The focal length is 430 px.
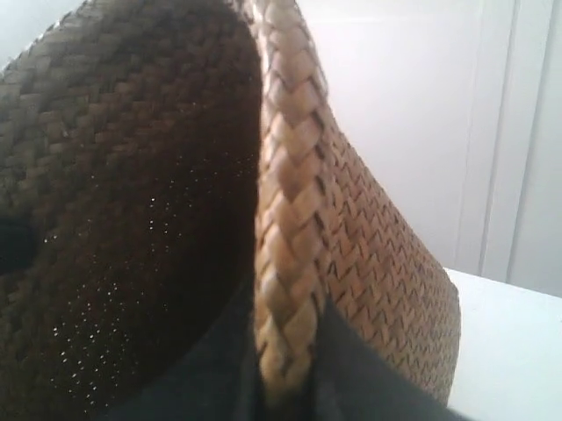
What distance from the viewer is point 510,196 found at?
753 mm

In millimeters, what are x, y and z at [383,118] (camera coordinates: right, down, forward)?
(203, -144, 853)

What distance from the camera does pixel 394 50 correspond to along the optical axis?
78.8 cm

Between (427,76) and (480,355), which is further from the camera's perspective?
(427,76)

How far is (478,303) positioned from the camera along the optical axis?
2.069 ft

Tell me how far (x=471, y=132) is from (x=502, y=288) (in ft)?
0.886

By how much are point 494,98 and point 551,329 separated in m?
0.362

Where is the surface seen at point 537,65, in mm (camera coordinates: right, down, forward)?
(387, -190, 655)

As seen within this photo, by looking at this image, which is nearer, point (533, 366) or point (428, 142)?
point (533, 366)

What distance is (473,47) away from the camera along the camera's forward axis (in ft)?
2.318

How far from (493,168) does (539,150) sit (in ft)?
0.250

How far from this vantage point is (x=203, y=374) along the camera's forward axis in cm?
6.8

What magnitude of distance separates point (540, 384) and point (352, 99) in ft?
1.901

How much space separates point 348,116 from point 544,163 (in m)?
0.365

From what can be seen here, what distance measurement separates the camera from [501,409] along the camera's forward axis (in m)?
0.477

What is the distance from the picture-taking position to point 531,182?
72.3cm

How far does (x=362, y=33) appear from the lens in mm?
816

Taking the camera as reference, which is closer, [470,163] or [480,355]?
[480,355]

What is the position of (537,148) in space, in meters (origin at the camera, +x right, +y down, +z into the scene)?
(0.412, -0.069, 0.698)

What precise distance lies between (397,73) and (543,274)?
443 millimetres

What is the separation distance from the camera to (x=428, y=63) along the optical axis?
759mm
